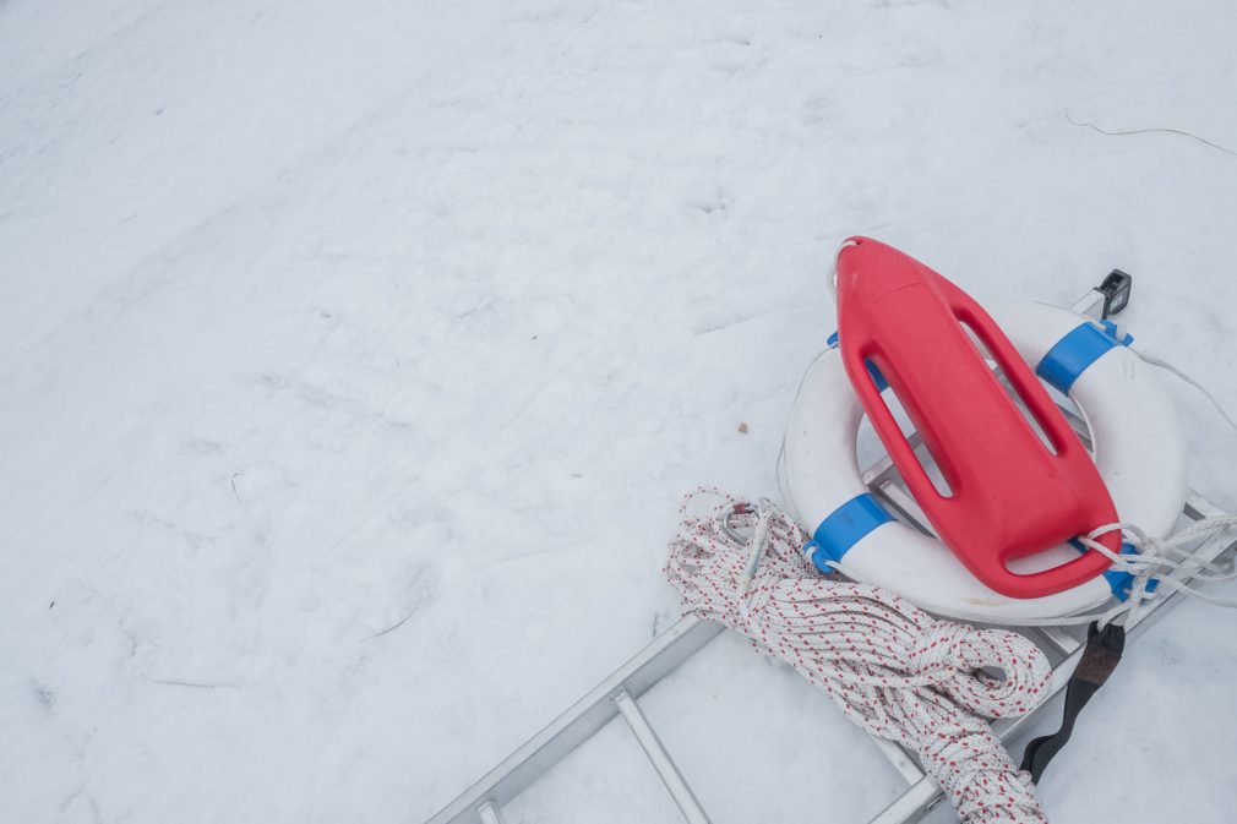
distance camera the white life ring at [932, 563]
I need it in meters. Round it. About 1.6 metres
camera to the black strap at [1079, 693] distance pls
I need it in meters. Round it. About 1.6 metres
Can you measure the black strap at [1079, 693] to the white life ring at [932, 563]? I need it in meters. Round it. About 0.3 metres
